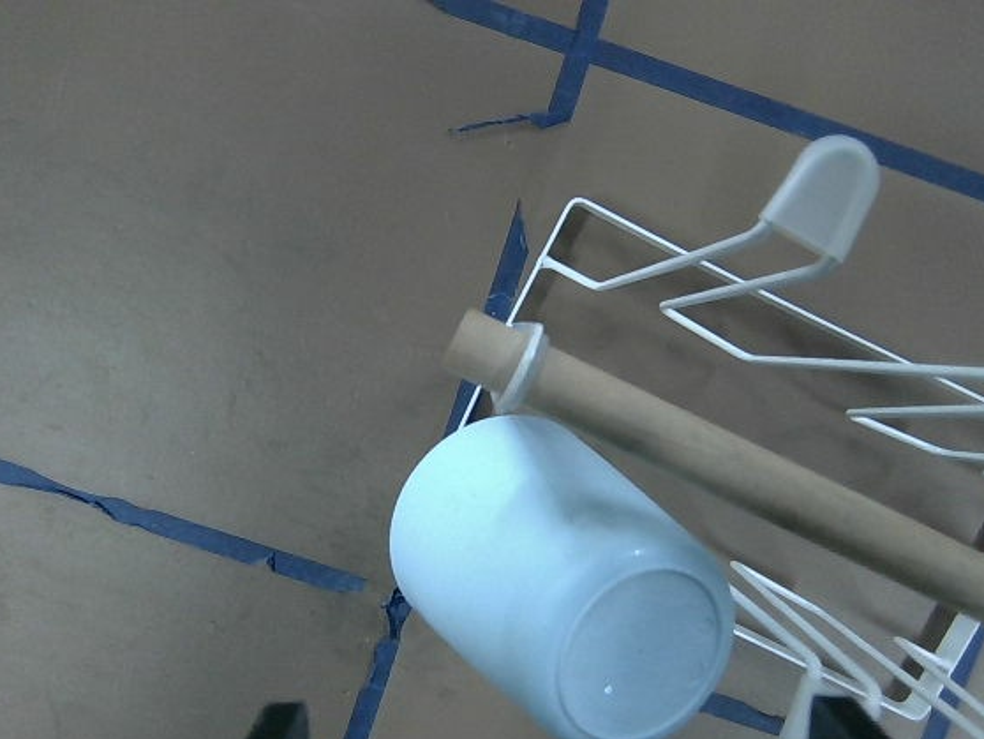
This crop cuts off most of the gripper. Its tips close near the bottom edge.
Input: How far do I shift left or right to line up with the wooden rod at (773, 485), in cm?
Output: right by 4.5
Input: How far does the hand have to reach forward to get level with the wooden rod at (773, 485), in cm? Digits only.
Output: 1.2
Input: wrist cam says up or down from the gripper's centerline for the wooden rod at (773, 485)?
Output: up
